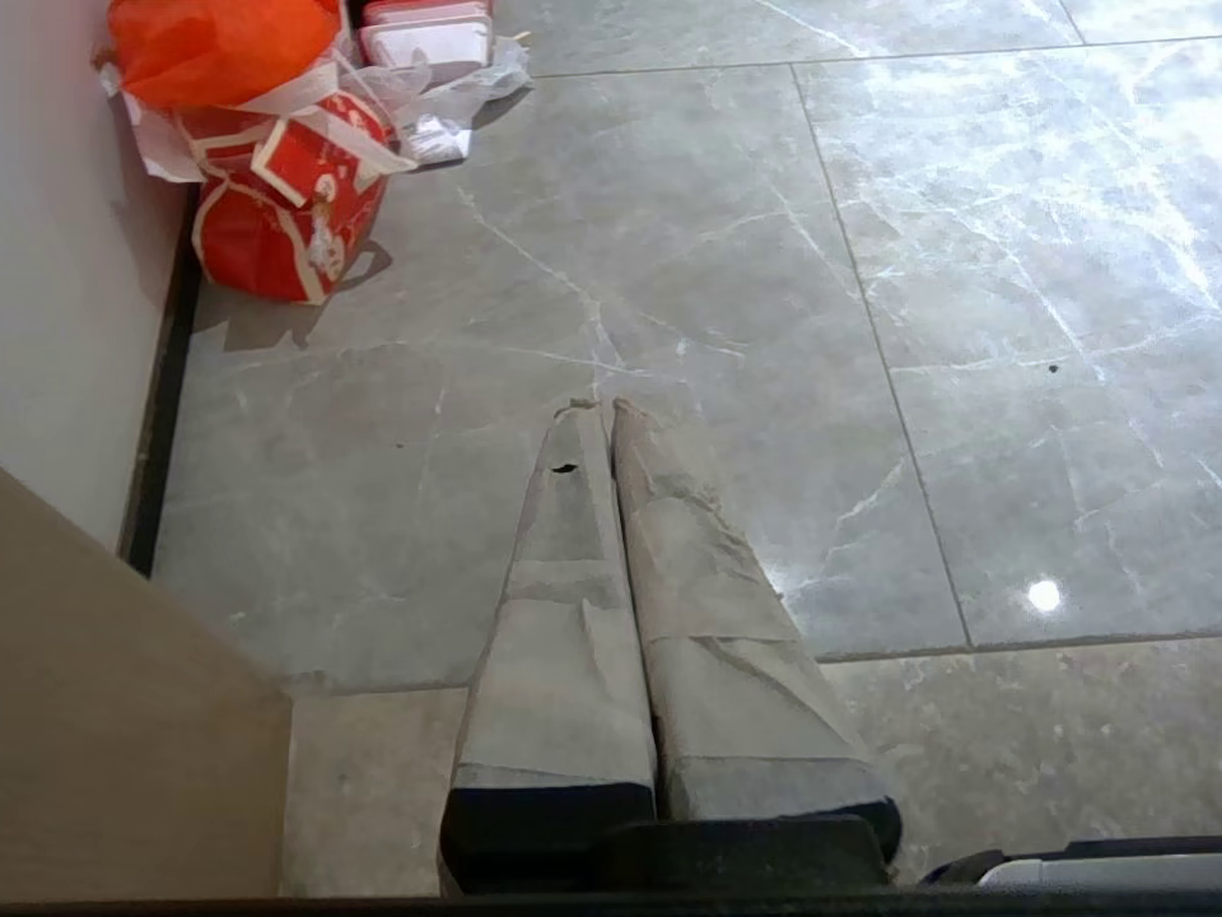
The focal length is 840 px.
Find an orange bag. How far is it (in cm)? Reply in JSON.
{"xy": [208, 52], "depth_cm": 70.9}
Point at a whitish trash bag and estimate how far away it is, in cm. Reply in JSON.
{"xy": [434, 112], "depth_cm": 105.8}
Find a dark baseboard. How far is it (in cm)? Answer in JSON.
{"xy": [140, 530], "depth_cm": 79.7}
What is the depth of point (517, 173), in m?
1.055
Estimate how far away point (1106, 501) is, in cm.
80.5
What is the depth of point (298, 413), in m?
0.891
